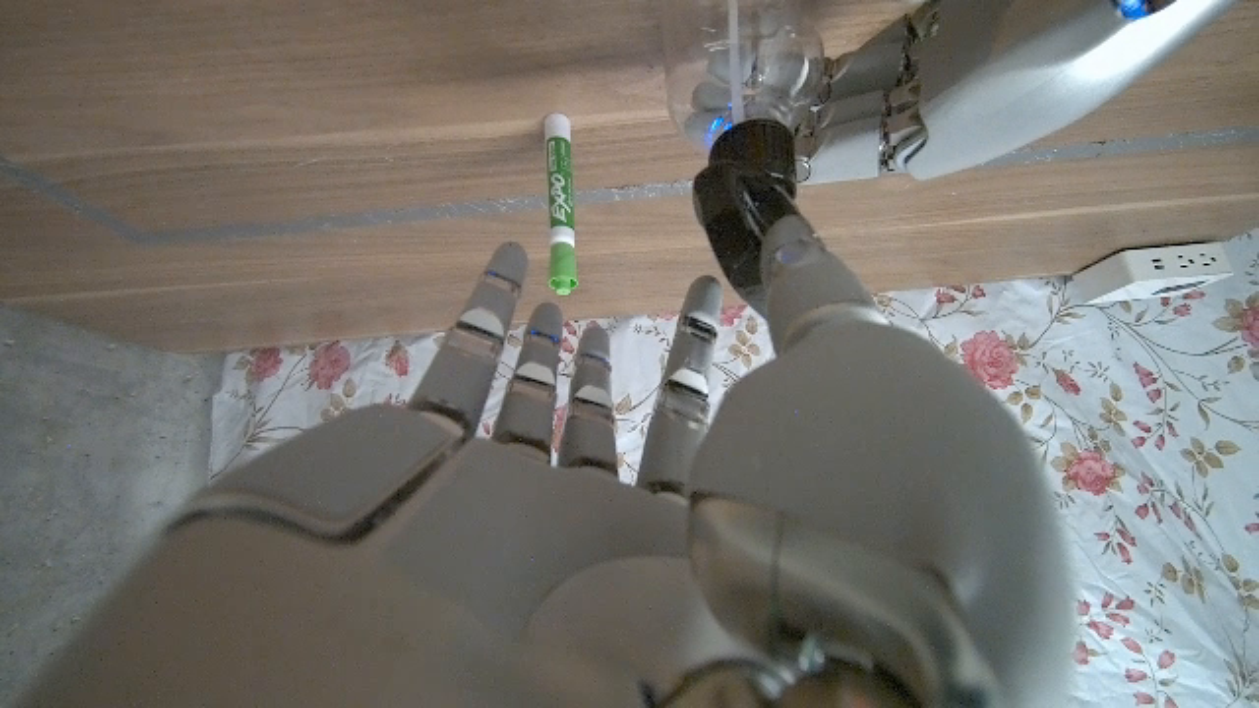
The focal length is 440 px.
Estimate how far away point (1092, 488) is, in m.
0.587
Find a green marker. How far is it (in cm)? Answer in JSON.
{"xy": [559, 207], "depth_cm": 28.1}
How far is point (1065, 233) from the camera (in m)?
0.535
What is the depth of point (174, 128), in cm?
28.2
